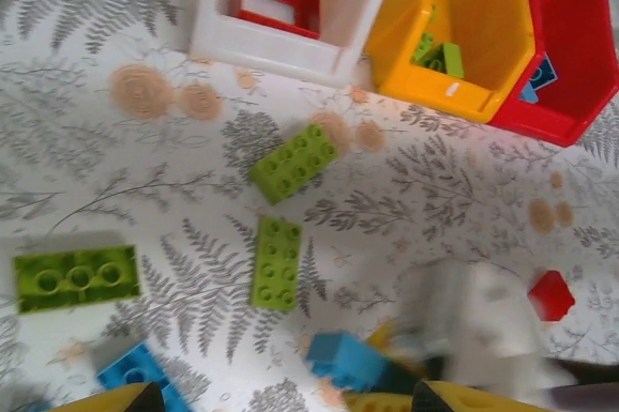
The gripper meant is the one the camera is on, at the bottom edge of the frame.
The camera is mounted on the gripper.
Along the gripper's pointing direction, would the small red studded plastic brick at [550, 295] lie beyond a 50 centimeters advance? No.
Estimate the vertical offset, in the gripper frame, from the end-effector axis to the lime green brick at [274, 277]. 7.3 centimeters down.
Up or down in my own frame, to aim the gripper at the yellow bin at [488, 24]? Up.
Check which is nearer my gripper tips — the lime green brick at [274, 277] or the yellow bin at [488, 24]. The lime green brick.
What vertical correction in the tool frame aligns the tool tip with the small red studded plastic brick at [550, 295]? 14.5 centimeters down.
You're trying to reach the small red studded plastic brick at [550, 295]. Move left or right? Right.
